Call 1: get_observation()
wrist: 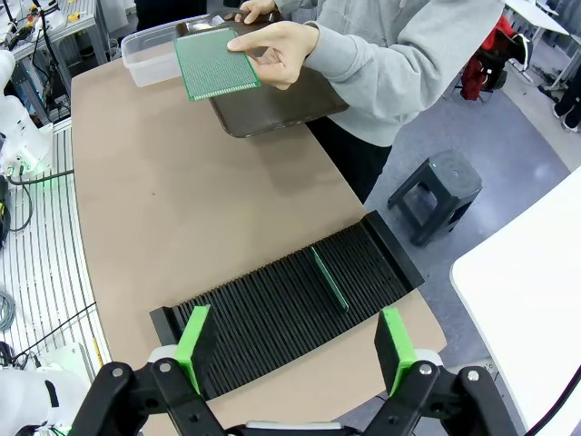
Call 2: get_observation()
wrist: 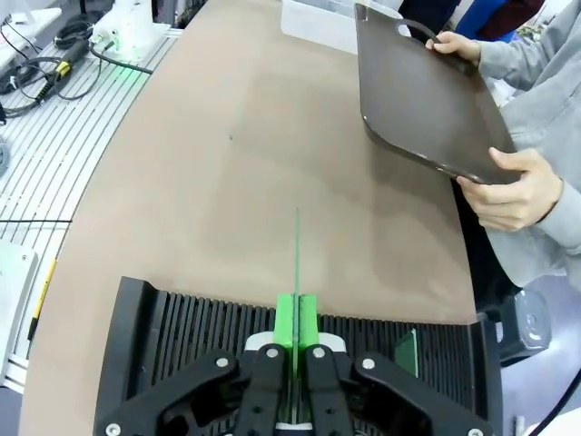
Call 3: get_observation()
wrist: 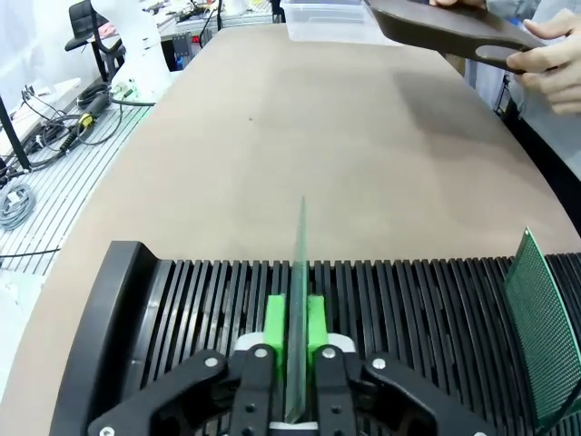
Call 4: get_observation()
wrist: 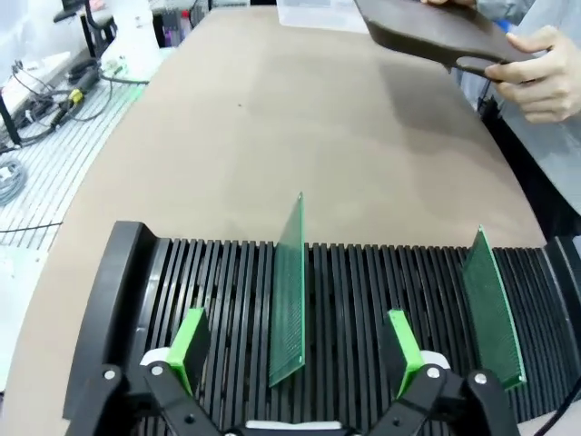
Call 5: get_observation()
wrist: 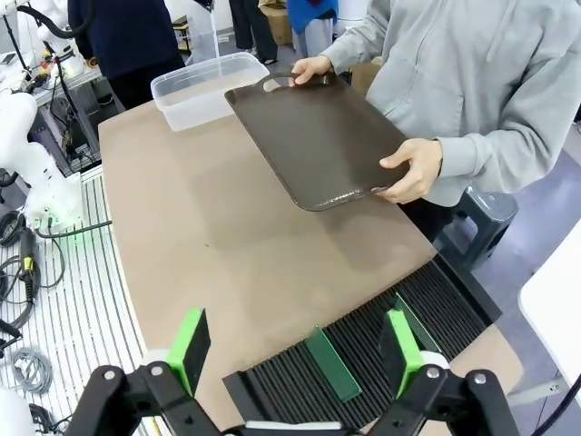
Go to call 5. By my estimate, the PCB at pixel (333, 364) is 45.4cm from the camera.
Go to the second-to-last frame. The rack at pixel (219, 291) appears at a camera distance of 26.0cm.
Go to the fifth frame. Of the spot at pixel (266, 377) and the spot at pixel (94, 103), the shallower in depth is the spot at pixel (266, 377).
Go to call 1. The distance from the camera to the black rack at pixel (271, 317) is 56.5cm.
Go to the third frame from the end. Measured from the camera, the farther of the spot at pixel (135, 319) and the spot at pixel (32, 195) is the spot at pixel (32, 195).
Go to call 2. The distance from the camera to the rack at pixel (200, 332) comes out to 32.8cm.
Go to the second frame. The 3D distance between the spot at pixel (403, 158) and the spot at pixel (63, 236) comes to 63.5cm.
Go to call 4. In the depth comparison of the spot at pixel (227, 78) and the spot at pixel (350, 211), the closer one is the spot at pixel (350, 211).
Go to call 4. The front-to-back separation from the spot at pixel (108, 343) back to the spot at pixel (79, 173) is 36.6cm.
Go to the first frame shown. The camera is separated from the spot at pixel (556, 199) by 80.4cm.
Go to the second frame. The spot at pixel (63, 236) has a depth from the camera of 48.1cm.
